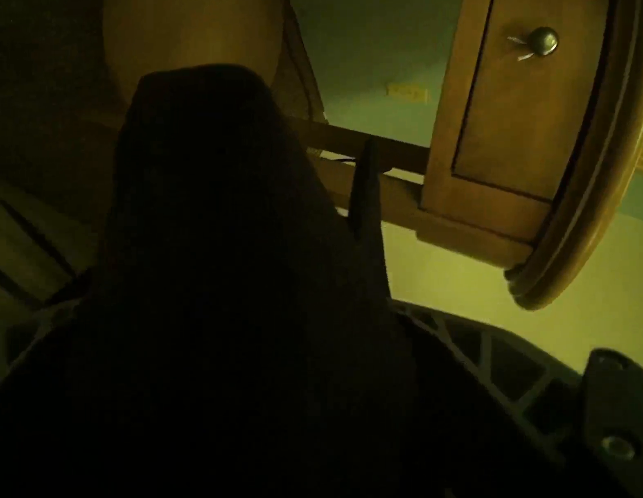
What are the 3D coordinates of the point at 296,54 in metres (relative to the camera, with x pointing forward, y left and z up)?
(1.043, 0.053, 0.532)

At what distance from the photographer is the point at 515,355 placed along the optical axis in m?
0.086

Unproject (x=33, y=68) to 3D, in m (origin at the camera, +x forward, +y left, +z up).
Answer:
(0.428, 0.375, 0.234)

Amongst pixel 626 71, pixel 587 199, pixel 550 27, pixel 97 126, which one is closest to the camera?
pixel 626 71

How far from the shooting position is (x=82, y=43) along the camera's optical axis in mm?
478

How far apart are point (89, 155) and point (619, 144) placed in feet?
2.099

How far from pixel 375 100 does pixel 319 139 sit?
23.10 inches

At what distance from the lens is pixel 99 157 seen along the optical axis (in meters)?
0.579

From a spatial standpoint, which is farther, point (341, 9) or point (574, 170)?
point (341, 9)

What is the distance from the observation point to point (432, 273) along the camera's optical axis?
4.120ft

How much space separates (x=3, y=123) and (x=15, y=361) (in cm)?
52.8

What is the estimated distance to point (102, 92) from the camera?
54.0 cm

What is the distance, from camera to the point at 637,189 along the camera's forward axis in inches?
42.36

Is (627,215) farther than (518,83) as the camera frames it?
Yes

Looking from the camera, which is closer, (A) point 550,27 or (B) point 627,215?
(A) point 550,27

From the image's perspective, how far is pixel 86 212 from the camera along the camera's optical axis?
59.4cm

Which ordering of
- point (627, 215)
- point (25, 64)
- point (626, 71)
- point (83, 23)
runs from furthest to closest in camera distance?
point (627, 215) > point (83, 23) > point (25, 64) > point (626, 71)

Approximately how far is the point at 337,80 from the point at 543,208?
98.6cm

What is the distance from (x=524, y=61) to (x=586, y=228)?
0.119 meters

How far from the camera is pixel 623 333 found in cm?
111.0

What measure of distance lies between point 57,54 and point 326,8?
68.2 cm

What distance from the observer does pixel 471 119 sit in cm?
28.9

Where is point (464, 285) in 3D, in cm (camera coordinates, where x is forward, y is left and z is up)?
(122.7, -42.0, -11.0)
